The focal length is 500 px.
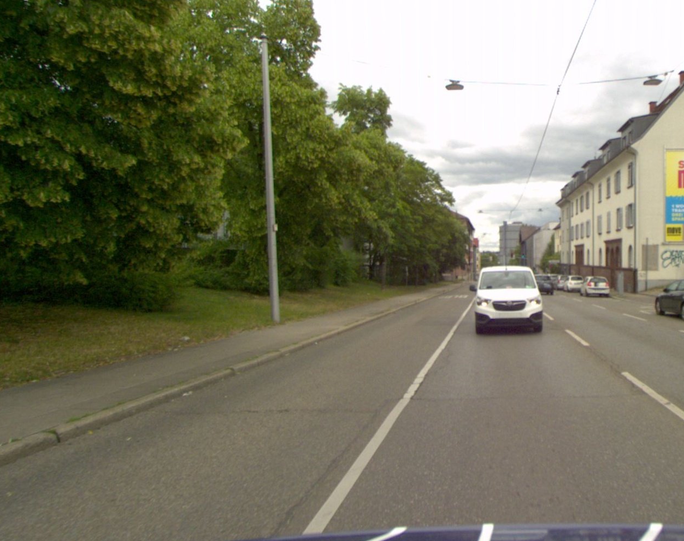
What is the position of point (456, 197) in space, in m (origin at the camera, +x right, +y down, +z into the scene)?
(9.72, -6.10, 40.59)

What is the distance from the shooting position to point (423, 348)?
37.7 feet

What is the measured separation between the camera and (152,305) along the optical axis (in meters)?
15.2

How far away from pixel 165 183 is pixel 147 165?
37cm

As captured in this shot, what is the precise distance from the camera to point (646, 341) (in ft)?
31.1

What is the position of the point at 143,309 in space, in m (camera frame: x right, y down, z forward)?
(-4.81, 1.04, 15.18)

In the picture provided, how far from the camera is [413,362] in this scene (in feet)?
32.1

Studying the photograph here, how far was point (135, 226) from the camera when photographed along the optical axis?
1006cm

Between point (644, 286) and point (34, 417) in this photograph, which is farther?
point (644, 286)

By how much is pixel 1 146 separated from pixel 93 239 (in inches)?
101

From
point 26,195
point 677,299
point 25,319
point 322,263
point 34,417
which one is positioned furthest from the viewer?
point 322,263

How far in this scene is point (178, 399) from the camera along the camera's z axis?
24.9 ft

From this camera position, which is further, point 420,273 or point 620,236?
point 420,273

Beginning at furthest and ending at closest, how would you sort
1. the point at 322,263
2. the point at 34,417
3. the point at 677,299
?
the point at 322,263 → the point at 677,299 → the point at 34,417

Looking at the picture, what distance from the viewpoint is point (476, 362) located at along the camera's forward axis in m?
9.18

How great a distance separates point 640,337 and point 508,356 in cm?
394

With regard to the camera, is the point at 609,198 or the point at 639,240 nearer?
the point at 639,240

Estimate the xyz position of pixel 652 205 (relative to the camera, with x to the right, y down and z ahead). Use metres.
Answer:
(21.68, -4.65, 30.56)

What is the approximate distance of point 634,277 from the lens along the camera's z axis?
32.1 m

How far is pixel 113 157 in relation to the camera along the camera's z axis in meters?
9.28

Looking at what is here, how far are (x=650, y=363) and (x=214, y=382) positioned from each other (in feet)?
22.9

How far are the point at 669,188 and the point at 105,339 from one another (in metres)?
33.5

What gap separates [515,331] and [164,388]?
7.78 m
